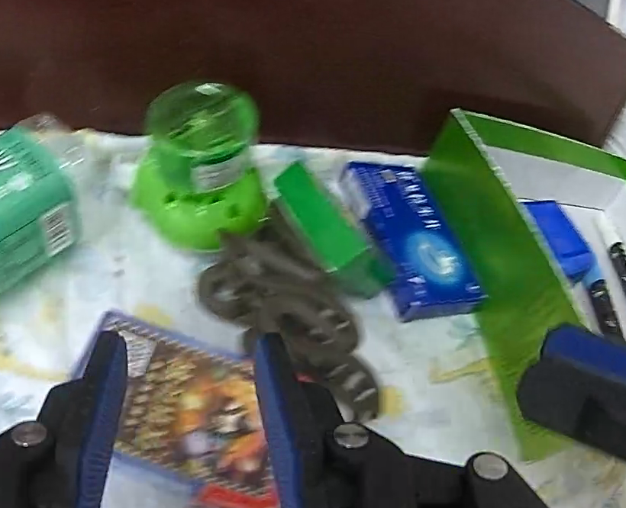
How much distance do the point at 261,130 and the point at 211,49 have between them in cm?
6.3

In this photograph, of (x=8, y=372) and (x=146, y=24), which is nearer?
(x=8, y=372)

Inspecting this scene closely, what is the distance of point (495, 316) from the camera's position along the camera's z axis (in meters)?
0.25

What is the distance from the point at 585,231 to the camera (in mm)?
392

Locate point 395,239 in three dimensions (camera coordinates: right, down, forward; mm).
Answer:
(46, -7, 256)

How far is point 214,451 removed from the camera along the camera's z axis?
0.15m

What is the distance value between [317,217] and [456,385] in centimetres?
11.5

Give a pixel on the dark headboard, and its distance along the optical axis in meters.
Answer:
[119,20], 0.183 meters

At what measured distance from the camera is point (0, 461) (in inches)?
2.21

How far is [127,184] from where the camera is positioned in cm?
21.6

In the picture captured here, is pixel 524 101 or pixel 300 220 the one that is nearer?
pixel 300 220

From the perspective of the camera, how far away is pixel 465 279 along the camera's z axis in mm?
258

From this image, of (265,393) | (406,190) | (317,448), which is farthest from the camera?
(406,190)

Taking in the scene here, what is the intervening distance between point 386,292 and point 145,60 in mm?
174

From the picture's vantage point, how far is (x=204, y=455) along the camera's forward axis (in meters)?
0.15

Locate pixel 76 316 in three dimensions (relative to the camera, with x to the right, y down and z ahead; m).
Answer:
(-0.100, 0.028, 0.182)

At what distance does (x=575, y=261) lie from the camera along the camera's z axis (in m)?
0.25

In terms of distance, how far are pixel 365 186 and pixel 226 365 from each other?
0.15 metres
